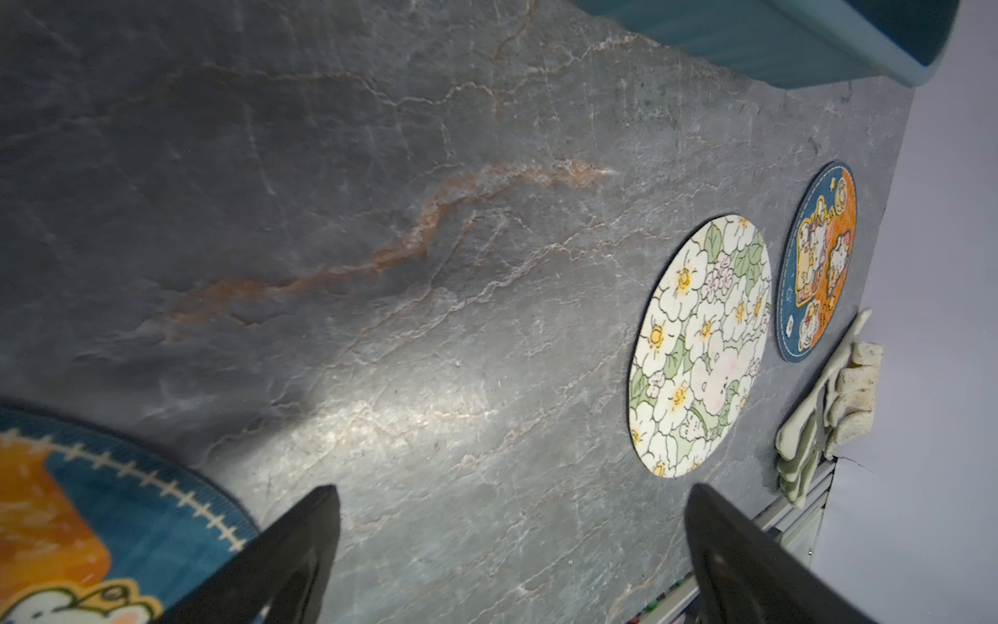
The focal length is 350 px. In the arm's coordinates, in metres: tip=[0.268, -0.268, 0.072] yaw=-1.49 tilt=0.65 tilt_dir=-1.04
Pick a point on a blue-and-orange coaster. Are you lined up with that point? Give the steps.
Blue-and-orange coaster: at (823, 232)
Going straight down, the gripper lands at: (423, 419)
Offset right in the image ≈ 0.384 m
Offset up in the image ≈ 0.066 m
Image right, in the arm's axes = (cos(yaw), sin(yaw)) = (cos(-1.49), sin(-1.49)) = (0.081, -0.997)
Image up, in the arm's axes = (-sin(yaw), cos(yaw)) = (0.997, 0.081)
Move = offset right × image right + offset up × image up = 0.384 × (0.081, -0.997) + 0.066 × (0.997, 0.081) = (0.097, -0.378) m
New position = tip + move = (0.268, -0.268) + (0.097, -0.378) = (0.365, -0.646) m
Length of the move = √(0.097² + (-0.378)²) = 0.390 m
Lined up (within 0.02 m)? 0.390 ≥ 0.02, so no
